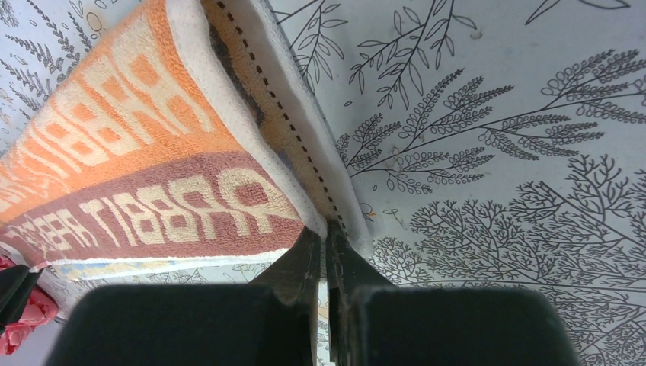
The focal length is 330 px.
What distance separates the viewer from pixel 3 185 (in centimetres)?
29.4

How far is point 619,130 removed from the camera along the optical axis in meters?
0.084

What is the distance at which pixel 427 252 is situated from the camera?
5.36 inches

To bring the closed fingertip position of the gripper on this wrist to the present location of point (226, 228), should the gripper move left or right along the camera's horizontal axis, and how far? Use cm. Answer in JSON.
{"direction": "left", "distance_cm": 5.4}

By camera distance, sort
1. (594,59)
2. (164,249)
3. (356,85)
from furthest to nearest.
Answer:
(164,249) → (356,85) → (594,59)

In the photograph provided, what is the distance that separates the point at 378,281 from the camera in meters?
0.081

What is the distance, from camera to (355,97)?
0.366ft

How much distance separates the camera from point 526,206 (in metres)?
0.106

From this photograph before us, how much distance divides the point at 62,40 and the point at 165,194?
91mm

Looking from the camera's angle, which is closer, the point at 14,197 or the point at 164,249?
the point at 164,249

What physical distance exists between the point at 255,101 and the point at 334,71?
34 mm

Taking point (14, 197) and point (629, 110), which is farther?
point (14, 197)

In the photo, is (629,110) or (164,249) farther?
(164,249)

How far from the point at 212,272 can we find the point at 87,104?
0.133 m

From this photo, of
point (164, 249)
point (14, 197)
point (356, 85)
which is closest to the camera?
point (356, 85)

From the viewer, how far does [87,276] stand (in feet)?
1.269

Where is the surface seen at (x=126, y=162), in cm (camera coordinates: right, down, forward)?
(-11.4, -1.4, 18.7)

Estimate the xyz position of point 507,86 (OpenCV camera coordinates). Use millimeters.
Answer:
(50, -28, 90)

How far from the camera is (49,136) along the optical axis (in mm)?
201

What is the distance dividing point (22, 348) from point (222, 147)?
0.889 m

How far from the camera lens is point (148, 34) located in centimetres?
11.6

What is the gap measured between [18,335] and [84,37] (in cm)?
67.7

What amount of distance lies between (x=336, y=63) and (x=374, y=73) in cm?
1.3

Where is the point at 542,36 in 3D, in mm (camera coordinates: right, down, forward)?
(53, -37, 80)

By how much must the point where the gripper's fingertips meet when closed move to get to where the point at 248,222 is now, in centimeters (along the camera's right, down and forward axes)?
(-3.9, 0.1, 2.0)

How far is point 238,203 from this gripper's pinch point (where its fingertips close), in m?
0.045

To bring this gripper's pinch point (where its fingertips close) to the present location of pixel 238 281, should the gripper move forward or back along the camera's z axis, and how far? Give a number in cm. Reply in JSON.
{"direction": "forward", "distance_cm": 8.0}
